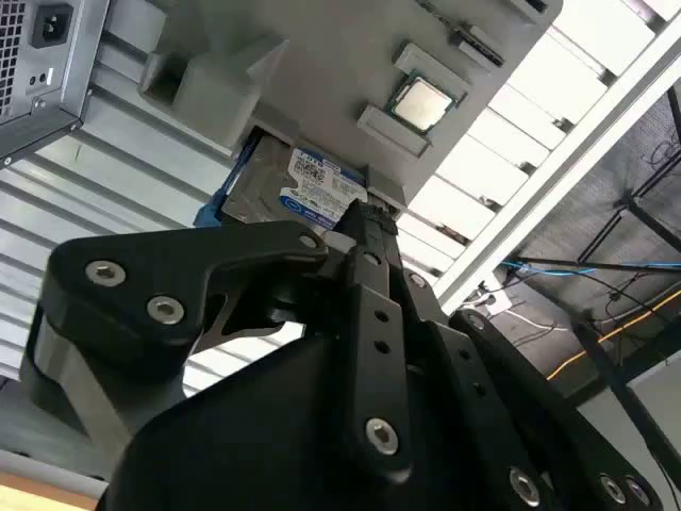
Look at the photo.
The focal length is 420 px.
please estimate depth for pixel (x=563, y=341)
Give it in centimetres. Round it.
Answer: 154 centimetres
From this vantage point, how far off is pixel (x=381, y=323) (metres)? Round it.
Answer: 0.09 metres
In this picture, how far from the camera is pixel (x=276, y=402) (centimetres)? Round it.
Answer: 7 centimetres
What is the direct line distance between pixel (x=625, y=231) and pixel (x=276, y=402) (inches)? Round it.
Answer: 60 inches
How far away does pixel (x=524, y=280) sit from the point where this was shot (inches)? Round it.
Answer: 52 inches
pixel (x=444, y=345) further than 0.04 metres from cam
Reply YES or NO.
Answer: YES
